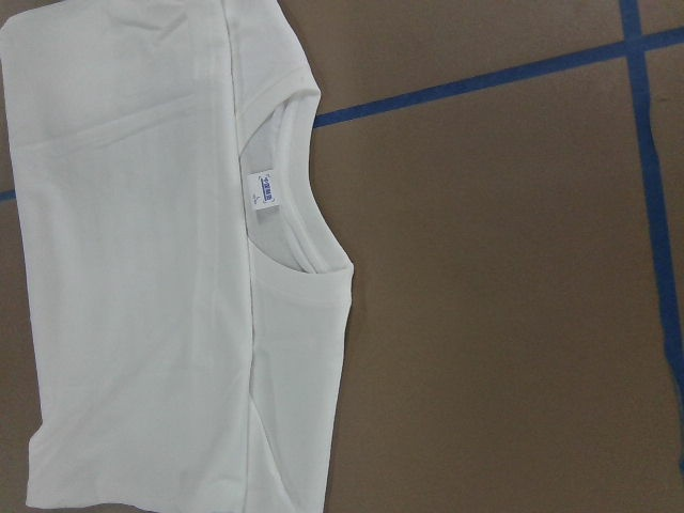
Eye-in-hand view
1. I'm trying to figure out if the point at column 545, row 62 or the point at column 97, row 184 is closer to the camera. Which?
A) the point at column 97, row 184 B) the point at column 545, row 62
B) the point at column 545, row 62
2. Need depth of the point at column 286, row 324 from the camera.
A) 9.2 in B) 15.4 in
B) 15.4 in
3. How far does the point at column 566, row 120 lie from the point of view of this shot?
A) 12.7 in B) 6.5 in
A) 12.7 in
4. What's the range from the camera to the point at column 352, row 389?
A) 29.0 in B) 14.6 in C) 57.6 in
B) 14.6 in
